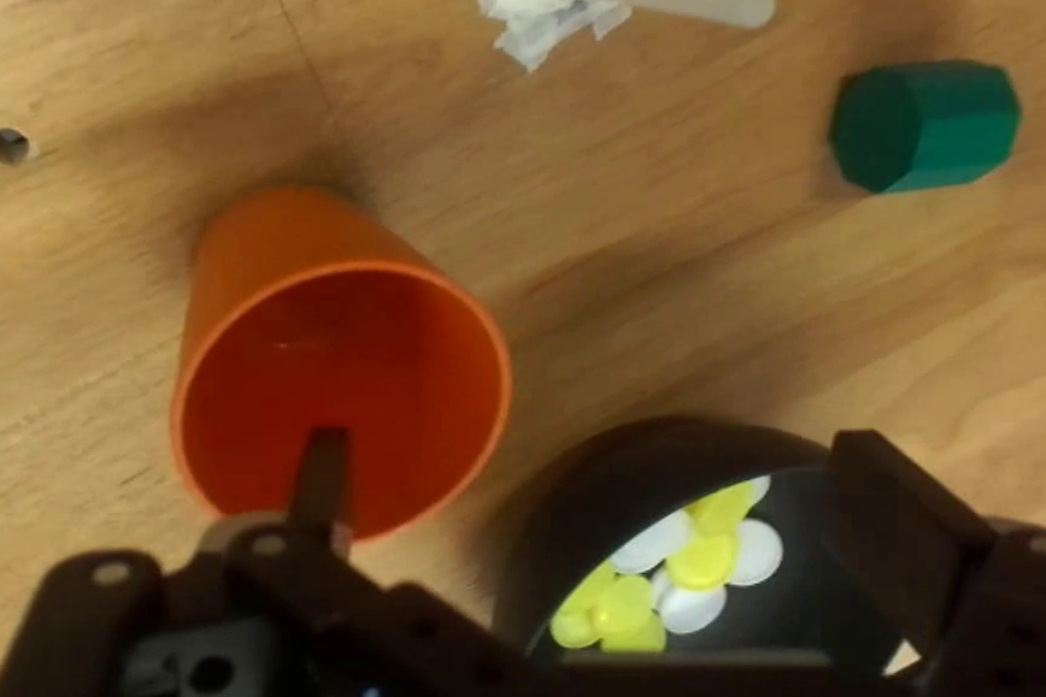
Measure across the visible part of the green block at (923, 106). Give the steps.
Actual size ≈ 3.6 cm
Edges: (920, 64), (931, 186)
Apparent size = √((931 - 920)² + (186 - 64)²) = 122 px
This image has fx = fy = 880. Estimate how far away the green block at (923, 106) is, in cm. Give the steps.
Distance from the camera = focal length × actual size / apparent size = 880 × 3.6 / 122 = 26.0 cm
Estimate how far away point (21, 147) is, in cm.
23.1
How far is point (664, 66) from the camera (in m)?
0.27
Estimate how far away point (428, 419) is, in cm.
22.4
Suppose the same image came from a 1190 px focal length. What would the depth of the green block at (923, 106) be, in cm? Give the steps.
Distance from the camera = focal length × actual size / apparent size = 1190 × 3.6 / 122 = 35.1 cm
